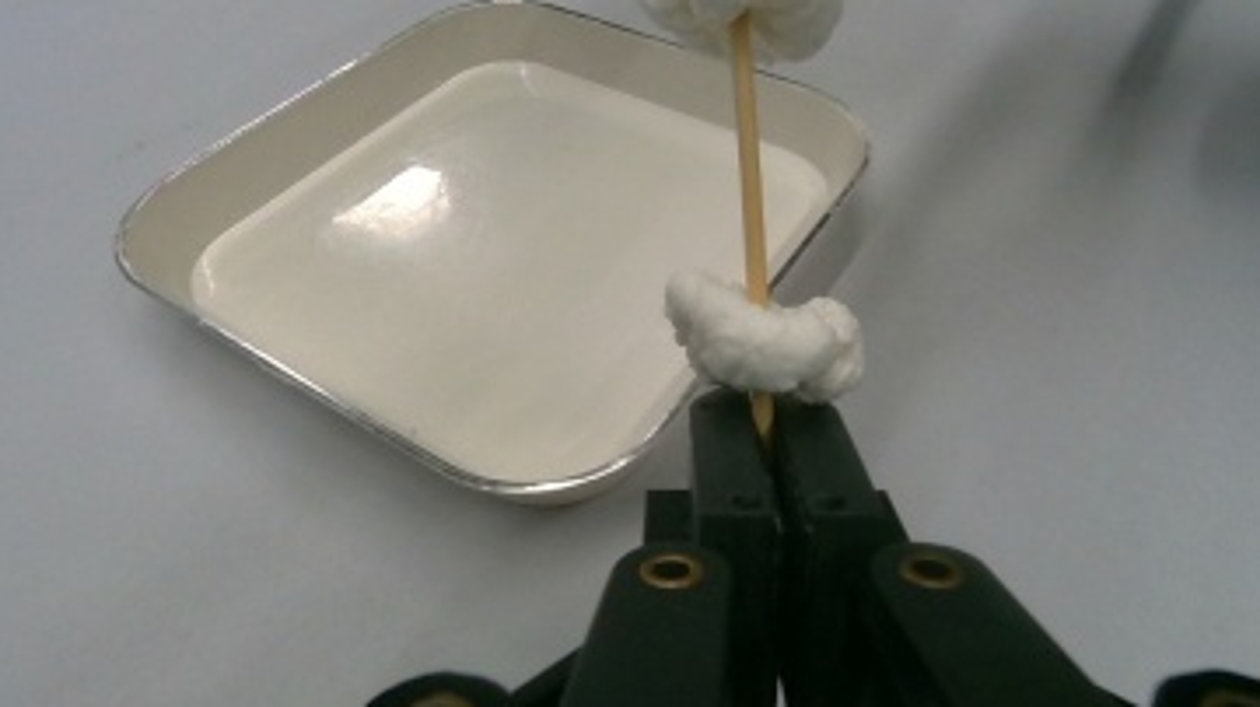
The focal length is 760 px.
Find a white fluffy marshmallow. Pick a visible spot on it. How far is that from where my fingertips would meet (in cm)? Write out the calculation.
Where the fingertips would meet: pixel (744, 457), depth ≈ 11.4 cm
White fluffy marshmallow: pixel (775, 348), depth ≈ 7.7 cm
Forward = object depth − fingertip depth = 7.7 − 11.4 = -3.7 cm
Right of the fingertips ≈ 0.0 cm
Down from the fingertips ≈ -1.3 cm
Total distance = √(forward² + right² + down²) = √((-3.7)² + 0.0² + (-1.3)²) = 3.9 cm
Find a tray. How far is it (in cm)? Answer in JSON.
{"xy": [428, 236], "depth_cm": 20.4}
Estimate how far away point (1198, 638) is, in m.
0.141
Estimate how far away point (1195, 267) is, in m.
0.199
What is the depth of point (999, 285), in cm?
19.6
